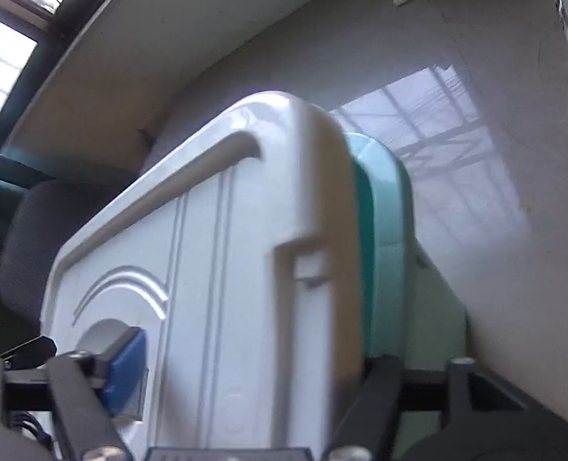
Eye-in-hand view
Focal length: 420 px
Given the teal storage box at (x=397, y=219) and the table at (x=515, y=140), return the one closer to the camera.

Comparing the teal storage box at (x=397, y=219) and the table at (x=515, y=140), the smaller distance from the camera belongs to the teal storage box.

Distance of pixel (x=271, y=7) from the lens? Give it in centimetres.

The camera is separated from pixel (x=271, y=7) by 63.0cm.

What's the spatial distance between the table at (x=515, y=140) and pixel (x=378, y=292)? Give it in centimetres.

A string stretched from the table at (x=515, y=140) to pixel (x=378, y=292) would measure 24.1cm.

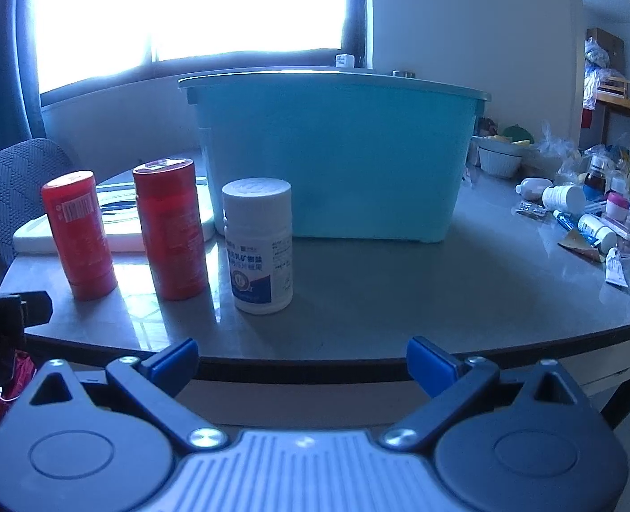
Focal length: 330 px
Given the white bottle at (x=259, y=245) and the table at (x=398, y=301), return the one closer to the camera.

Comparing the white bottle at (x=259, y=245) and the table at (x=398, y=301), the smaller distance from the camera belongs to the white bottle.

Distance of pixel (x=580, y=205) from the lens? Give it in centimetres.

The camera is separated from pixel (x=580, y=205) by 41.0cm.

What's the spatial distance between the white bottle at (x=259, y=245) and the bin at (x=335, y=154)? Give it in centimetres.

A string stretched from the white bottle at (x=259, y=245) to the bin at (x=335, y=154) would measure 13.2cm.

